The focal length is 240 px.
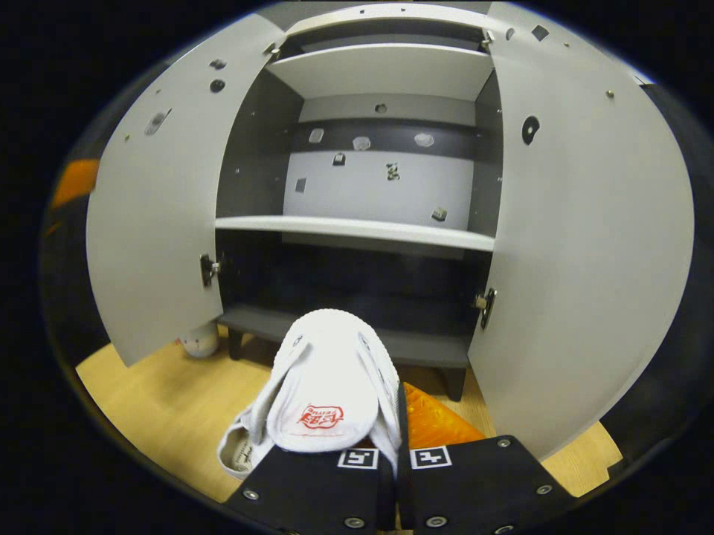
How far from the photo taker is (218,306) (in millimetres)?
397

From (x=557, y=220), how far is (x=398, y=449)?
0.685 feet

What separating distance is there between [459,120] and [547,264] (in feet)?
1.899

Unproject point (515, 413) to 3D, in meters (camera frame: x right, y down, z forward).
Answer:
(0.139, 0.153, 0.140)

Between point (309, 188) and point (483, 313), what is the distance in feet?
1.860

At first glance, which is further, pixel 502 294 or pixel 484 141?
pixel 484 141

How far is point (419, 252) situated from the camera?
21.77 inches

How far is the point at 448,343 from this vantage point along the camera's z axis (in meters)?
0.345

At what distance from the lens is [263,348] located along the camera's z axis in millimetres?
479

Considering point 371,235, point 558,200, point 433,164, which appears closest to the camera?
point 558,200

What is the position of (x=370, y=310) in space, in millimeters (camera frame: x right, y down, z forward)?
(27, 98, 471)

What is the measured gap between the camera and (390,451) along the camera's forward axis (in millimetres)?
72

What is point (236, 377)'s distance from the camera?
1.197ft

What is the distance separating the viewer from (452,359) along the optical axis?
11.88 inches

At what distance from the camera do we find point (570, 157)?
10.6 cm

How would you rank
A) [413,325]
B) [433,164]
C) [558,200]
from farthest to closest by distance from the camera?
[433,164]
[413,325]
[558,200]

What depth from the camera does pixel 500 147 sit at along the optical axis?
10.65 inches

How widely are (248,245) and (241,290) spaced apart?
11.1cm

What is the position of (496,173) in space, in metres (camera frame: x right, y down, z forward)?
(0.213, -0.173, 0.300)

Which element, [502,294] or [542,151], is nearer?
[542,151]

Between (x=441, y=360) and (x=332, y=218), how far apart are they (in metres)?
0.488

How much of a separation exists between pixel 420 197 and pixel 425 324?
0.364 m

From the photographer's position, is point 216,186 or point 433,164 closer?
point 216,186
